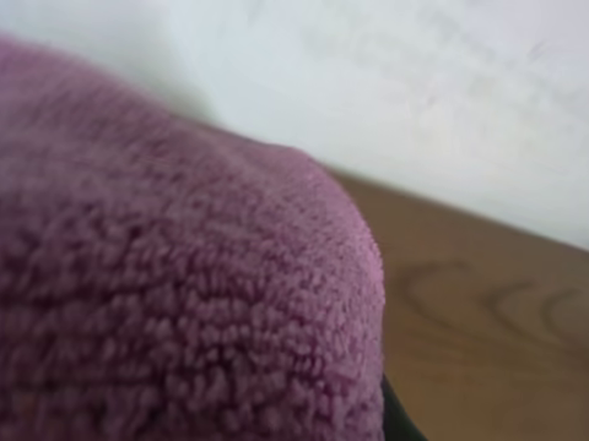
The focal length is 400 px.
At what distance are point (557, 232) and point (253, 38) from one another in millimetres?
454

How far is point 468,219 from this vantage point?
1.426ft

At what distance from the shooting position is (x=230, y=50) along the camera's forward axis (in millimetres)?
290

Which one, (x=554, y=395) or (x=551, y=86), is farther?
(x=554, y=395)

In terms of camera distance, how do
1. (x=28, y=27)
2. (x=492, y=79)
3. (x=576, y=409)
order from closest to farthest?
(x=28, y=27)
(x=492, y=79)
(x=576, y=409)

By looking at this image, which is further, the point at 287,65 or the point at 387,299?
the point at 387,299

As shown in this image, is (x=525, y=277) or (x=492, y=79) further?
(x=525, y=277)

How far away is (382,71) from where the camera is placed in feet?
0.997

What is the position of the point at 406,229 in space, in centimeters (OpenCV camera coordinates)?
(11.0, 0.9, 38.1)

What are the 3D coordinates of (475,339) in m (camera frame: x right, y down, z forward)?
(0.170, 0.112, 0.358)

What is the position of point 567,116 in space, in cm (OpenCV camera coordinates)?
(24.8, -9.4, 33.9)

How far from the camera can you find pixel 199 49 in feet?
0.946

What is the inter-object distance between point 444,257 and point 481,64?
7.22 inches

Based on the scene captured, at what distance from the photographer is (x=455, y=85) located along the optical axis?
1.028ft

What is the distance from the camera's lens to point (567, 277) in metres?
0.479

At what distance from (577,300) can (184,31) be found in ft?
1.711

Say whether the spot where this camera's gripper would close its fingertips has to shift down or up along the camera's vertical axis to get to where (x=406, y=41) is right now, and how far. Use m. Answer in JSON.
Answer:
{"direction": "up", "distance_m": 0.165}

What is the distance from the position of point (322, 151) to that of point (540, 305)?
0.306 meters

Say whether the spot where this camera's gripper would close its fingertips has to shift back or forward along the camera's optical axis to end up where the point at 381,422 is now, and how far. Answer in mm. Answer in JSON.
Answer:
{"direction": "back", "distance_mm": 37}

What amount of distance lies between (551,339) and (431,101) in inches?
11.71

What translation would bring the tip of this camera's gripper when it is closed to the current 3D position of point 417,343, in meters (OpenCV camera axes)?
(0.096, 0.070, 0.232)

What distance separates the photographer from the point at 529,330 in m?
0.400

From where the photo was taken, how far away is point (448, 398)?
12.48 inches

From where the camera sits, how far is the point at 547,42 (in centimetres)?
28.1

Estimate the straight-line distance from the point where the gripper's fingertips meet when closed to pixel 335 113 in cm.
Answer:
27.2

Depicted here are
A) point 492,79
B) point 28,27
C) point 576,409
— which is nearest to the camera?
point 28,27

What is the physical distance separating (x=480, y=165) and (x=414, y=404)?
0.783 ft
